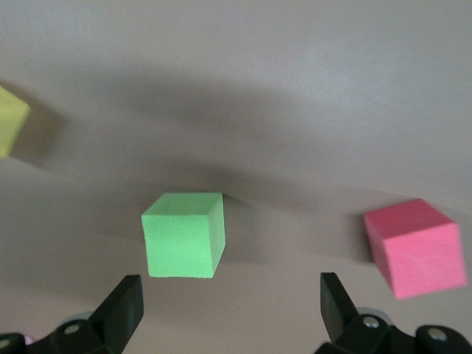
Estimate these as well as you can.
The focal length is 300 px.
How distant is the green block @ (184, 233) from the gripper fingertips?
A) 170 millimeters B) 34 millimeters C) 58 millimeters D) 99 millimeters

D) 99 millimeters

